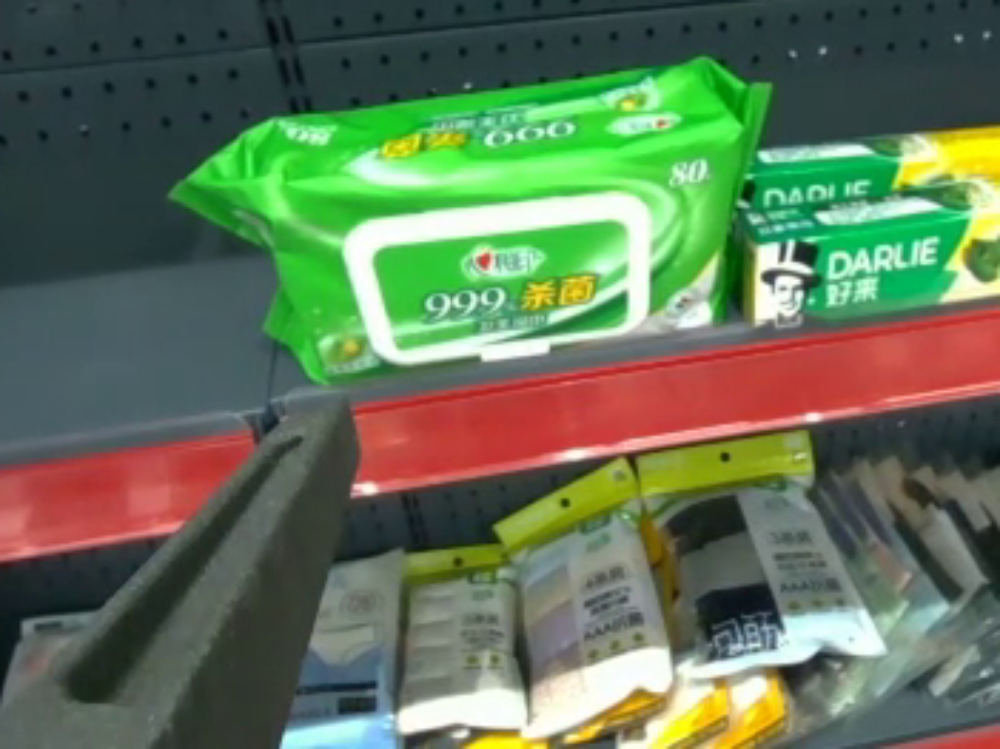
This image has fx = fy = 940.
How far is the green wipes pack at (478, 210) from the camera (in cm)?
38.0
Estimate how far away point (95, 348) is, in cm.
43.6
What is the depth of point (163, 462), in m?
0.399
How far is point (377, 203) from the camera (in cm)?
34.0
